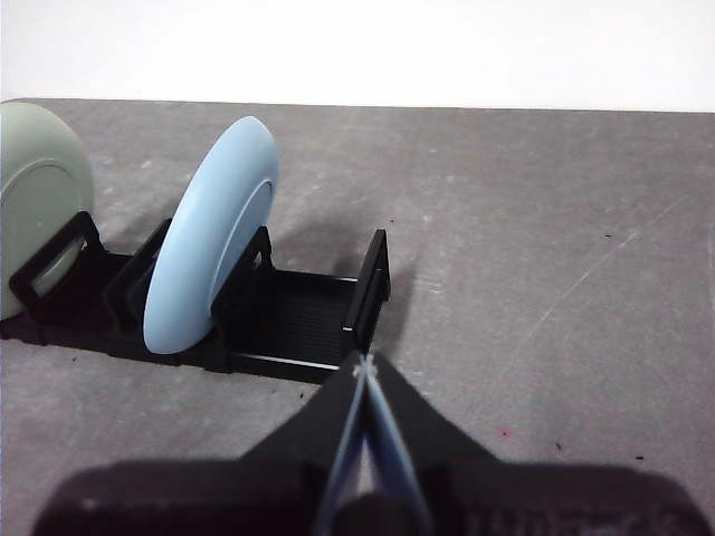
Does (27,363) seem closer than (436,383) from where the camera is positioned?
No

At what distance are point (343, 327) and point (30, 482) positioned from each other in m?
0.255

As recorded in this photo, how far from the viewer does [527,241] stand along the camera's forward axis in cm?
52.0

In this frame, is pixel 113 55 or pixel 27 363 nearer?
pixel 27 363

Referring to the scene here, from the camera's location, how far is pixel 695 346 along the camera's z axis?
40.7 cm

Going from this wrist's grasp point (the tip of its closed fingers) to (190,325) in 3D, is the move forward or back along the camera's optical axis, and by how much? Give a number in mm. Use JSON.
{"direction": "forward", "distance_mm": 227}

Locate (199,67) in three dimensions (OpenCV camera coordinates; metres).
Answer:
(-0.267, -0.319, 0.810)

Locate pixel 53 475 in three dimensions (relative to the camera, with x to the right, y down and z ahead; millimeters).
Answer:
(-229, 153, 368)

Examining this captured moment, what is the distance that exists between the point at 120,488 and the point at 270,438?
0.035 metres

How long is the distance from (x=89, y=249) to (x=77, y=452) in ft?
0.697

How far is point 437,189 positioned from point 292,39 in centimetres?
34.7

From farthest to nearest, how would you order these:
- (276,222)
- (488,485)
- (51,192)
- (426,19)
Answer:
1. (426,19)
2. (276,222)
3. (51,192)
4. (488,485)

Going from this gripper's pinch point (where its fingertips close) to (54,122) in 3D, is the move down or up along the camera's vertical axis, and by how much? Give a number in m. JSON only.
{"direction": "up", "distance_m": 0.151}

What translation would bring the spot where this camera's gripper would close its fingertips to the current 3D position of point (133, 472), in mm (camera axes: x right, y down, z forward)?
(-25, -3, -78)

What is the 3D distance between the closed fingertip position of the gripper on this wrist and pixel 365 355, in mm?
292

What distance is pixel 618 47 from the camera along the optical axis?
0.667m

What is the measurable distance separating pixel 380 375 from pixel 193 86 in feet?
2.758

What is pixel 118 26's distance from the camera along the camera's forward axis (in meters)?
0.792

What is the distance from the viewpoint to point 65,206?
1.539 feet

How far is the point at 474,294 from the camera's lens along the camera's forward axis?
1.546ft

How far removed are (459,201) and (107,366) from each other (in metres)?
0.397

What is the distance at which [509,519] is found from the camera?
53 mm

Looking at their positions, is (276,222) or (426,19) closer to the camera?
(276,222)

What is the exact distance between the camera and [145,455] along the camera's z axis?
375 millimetres

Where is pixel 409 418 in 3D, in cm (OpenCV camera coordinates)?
(0.8, 2.8, 9.2)

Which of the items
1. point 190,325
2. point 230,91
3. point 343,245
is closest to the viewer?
point 190,325

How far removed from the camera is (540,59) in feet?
2.287
